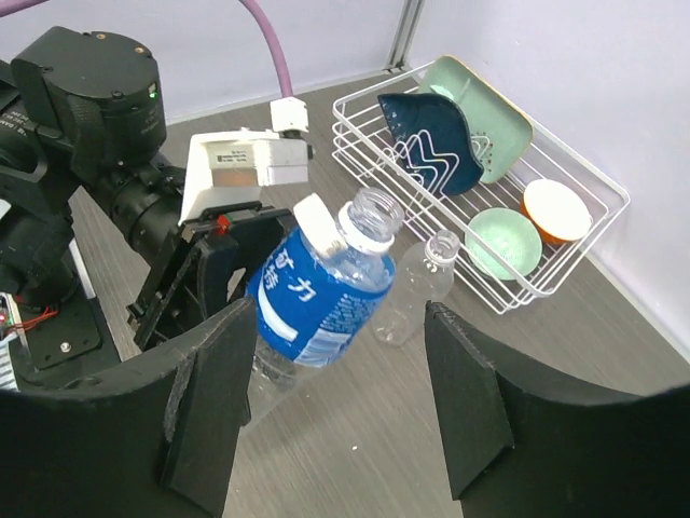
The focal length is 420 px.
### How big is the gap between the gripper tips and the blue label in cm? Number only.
6.6

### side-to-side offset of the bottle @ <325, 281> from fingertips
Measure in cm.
left by 0.8

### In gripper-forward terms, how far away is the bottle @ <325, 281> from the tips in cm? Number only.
4.1

